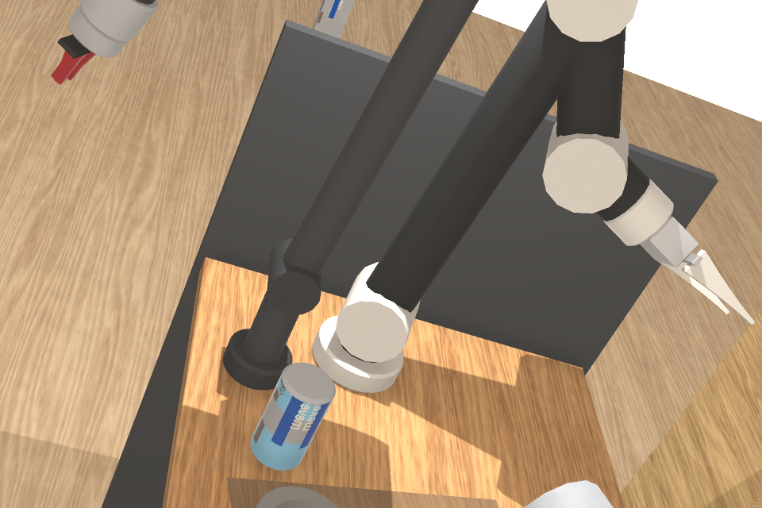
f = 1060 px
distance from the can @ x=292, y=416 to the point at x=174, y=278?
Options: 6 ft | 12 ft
6 ft
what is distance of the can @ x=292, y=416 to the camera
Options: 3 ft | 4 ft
4 ft
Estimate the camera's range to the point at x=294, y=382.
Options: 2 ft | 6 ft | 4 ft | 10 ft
4 ft
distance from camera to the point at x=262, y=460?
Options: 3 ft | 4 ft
4 ft
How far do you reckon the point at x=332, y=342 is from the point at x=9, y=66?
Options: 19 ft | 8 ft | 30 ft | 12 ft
8 ft
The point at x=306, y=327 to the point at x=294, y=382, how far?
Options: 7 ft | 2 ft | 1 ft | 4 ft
1 ft
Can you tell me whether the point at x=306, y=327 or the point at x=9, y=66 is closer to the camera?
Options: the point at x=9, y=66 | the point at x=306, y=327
the point at x=306, y=327
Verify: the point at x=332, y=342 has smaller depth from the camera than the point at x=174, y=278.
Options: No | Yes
Yes
